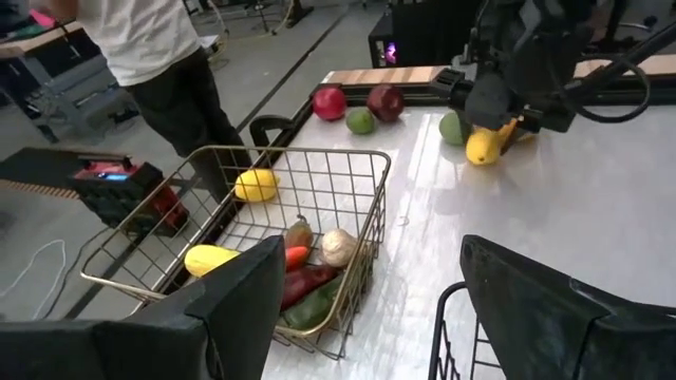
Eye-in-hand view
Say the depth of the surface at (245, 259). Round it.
Approximately 9cm.

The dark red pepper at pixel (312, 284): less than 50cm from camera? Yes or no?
Yes.

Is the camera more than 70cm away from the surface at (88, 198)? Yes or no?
Yes.

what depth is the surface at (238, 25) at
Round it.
Approximately 502cm.

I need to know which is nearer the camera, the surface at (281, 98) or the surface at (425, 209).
The surface at (425, 209).

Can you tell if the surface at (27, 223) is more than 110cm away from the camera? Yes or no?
Yes.

